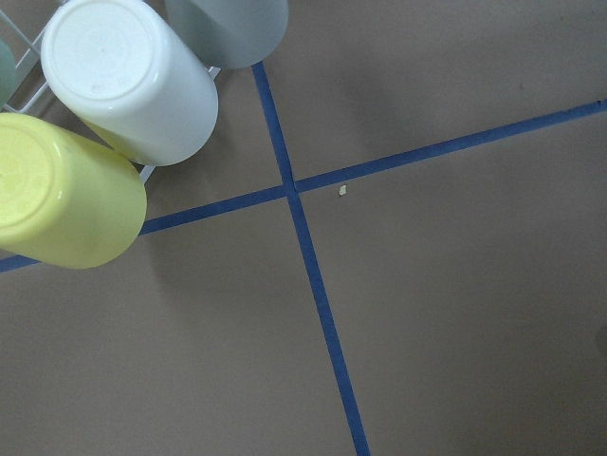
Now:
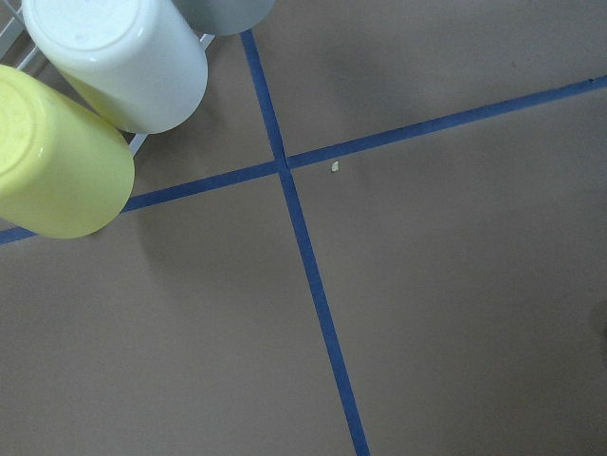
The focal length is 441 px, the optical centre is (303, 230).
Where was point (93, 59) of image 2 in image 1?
[108, 107]
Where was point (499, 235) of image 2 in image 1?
[506, 257]
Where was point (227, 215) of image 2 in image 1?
[236, 238]
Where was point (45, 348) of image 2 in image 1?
[60, 368]
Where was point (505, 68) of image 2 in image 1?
[513, 91]
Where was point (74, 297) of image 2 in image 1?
[88, 319]
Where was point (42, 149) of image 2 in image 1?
[60, 196]
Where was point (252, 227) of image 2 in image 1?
[261, 250]
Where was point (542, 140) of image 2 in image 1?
[549, 162]
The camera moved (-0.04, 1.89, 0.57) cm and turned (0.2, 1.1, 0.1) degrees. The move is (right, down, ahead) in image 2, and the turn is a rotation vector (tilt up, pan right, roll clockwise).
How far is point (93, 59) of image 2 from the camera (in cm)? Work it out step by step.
Same point in image 1: (108, 107)
Lens distortion: small
Corrected for the turn = (108, 107) rotated by (-0.2, -1.1, -0.1) degrees = (98, 108)
Parallax in y = 108 - 59 = 49 px
Pixels from centre = 108 - 230 = -122 px
Depth = (focal length * move down - pixels from centre * move ahead) / parallax = (441 * 1.89 - (-122) * 0.57) / 49 = (833.49 - (-69.54)) / 49 = 903.03 / 49 = 18.4 cm
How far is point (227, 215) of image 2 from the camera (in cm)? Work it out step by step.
Same point in image 1: (236, 238)
Lens distortion: small
Corrected for the turn = (236, 238) rotated by (-0.2, -1.1, -0.1) degrees = (227, 240)
Parallax in y = 240 - 215 = 25 px
Pixels from centre = 240 - 230 = 10 px
Depth = (focal length * move down - pixels from centre * move ahead) / parallax = (441 * 1.89 - 10 * 0.57) / 25 = (833.49 - 5.7) / 25 = 827.79 / 25 = 33.1 cm
